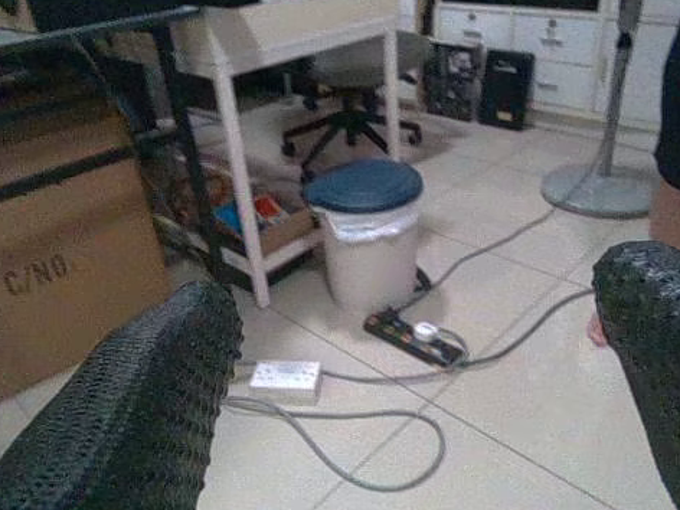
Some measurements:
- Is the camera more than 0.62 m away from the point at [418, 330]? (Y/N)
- Y
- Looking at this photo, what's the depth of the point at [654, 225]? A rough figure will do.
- 1.1 m
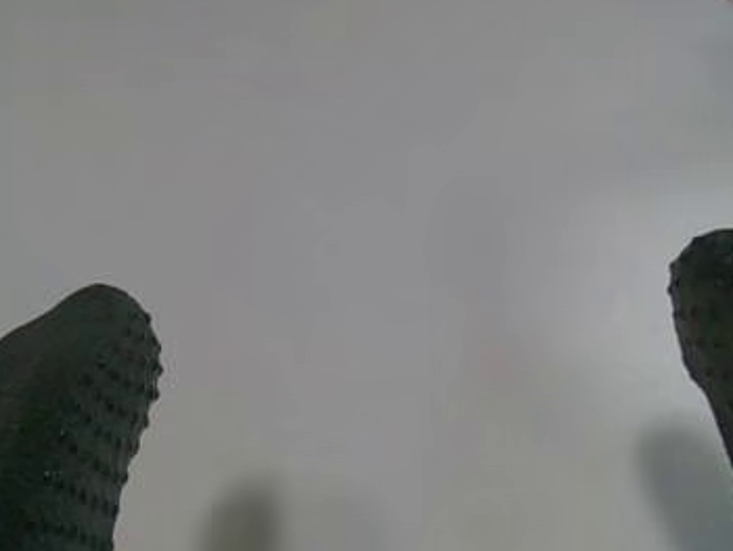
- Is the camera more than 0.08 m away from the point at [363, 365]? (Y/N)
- Y
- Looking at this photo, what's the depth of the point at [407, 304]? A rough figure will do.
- 0.2 m
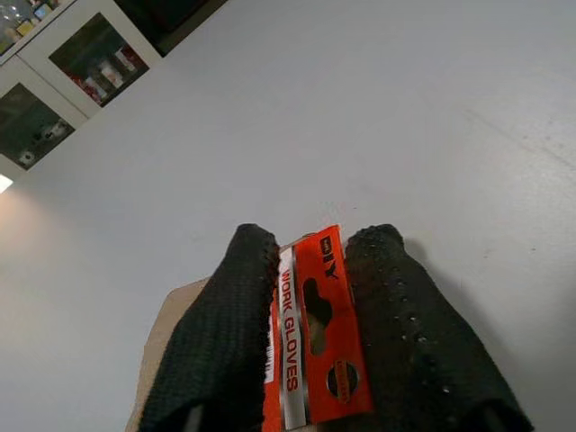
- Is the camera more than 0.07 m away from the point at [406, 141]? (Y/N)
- Y
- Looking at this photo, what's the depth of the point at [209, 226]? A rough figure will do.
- 0.2 m
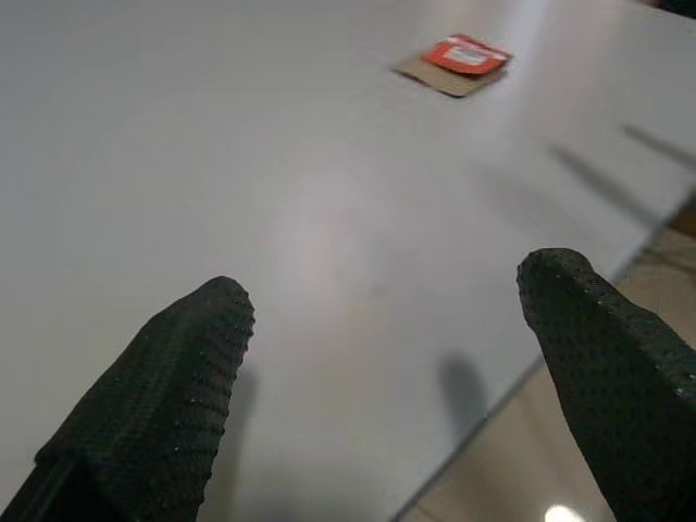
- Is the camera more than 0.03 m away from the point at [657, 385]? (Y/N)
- Y
